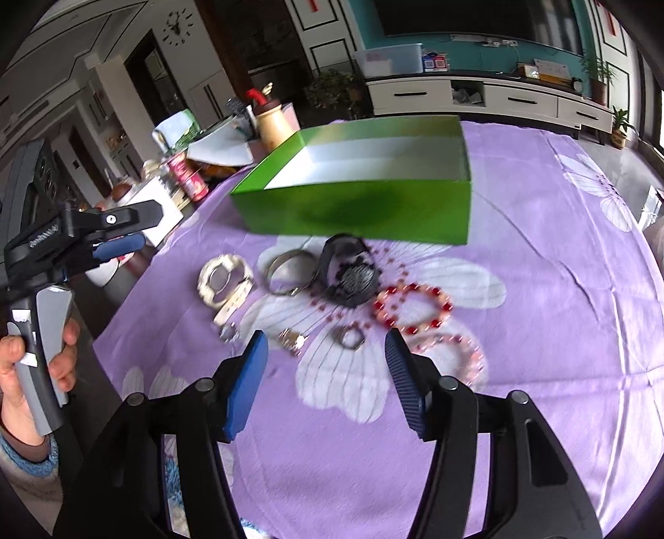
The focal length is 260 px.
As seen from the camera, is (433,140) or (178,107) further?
(178,107)

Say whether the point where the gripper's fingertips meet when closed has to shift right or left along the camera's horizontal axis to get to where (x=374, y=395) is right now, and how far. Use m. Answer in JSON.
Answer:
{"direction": "right", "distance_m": 0.032}

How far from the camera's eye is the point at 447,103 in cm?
136.7

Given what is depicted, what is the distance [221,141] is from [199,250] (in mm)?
340

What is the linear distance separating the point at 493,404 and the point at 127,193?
0.621m

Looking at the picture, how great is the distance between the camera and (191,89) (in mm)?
2118

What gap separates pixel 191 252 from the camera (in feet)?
1.230

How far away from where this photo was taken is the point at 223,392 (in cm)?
7.4

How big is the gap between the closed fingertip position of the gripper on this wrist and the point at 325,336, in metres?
0.086

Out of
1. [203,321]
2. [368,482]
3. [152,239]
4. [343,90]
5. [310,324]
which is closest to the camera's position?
[368,482]

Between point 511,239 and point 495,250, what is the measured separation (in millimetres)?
27

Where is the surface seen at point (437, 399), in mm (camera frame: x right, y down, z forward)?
(36, 43, 70)

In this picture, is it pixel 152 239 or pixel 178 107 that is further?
pixel 178 107

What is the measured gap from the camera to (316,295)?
0.806ft

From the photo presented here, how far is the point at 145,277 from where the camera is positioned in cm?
38.5

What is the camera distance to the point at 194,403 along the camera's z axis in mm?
64

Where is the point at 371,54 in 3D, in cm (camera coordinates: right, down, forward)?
(29.7, -149.4, 128.2)

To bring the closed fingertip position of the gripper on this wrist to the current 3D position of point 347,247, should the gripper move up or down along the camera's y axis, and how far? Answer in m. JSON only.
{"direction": "up", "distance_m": 0.058}

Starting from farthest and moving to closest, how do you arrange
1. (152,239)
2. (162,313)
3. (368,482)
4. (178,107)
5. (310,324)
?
(178,107) > (152,239) > (162,313) > (310,324) > (368,482)

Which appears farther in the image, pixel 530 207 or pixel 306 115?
pixel 306 115

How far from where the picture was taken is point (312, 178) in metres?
0.411

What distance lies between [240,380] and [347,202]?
19.9 cm

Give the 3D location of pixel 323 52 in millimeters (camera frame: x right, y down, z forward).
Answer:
(-38, -1808, 1560)

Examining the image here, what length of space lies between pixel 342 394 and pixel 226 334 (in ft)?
0.446

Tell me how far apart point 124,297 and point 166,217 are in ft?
0.650

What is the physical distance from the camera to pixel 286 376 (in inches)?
7.72

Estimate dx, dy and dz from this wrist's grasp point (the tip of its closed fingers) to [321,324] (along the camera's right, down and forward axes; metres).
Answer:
(-0.007, 0.012, 0.092)
